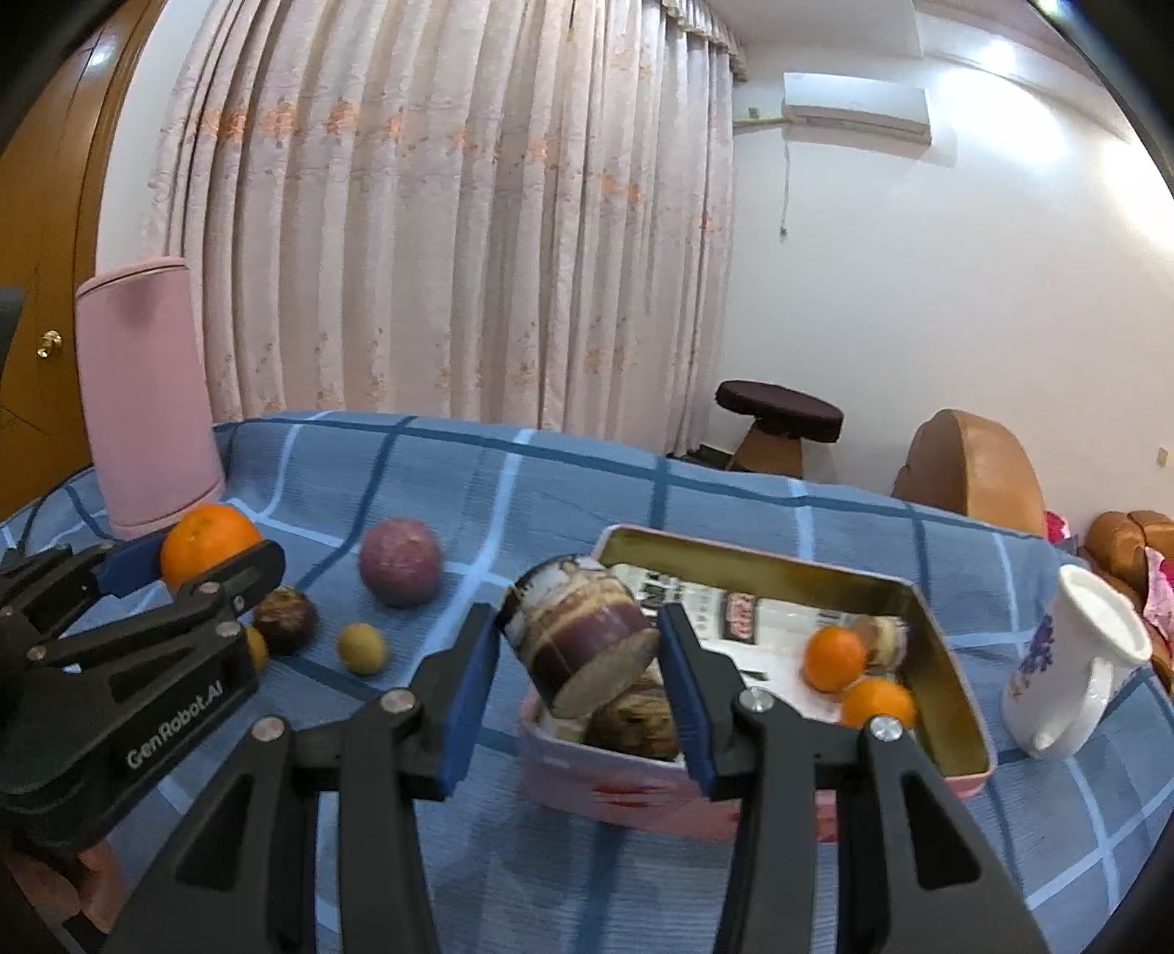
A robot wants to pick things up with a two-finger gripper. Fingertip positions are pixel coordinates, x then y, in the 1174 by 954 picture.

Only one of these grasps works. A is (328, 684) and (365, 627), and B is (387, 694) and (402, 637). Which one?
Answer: A

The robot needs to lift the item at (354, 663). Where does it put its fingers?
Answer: [[326, 672], [402, 646]]

